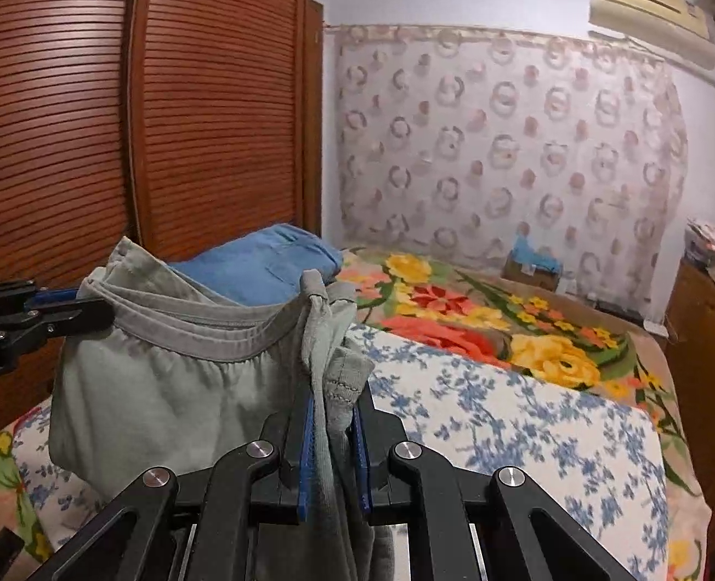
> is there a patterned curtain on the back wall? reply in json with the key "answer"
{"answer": "yes"}
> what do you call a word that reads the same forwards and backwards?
it's called a palindrome.
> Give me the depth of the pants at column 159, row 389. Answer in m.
0.145 metres
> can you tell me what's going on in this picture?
black grippers are holding up a grey-green garment over a bed with floral bedding, in a bedroom with slatted wooden doors and a patterned curtain.
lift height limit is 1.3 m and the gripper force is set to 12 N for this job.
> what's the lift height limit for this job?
the lift height limit is 1.3 m.
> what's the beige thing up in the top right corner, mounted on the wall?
an air conditioner
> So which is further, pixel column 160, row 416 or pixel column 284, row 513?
pixel column 160, row 416
